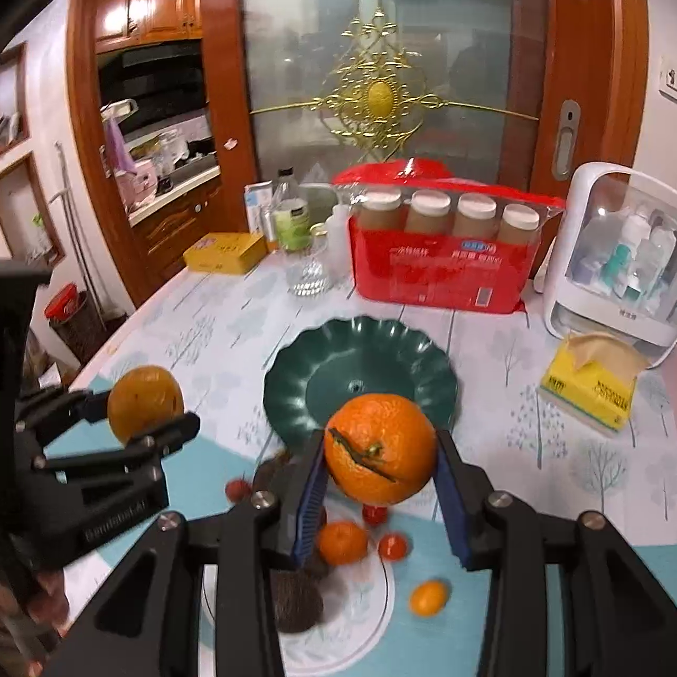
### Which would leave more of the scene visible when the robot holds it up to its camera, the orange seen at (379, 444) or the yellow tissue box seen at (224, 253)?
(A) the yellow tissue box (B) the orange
B

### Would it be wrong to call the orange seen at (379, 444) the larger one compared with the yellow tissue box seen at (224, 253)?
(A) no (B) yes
B

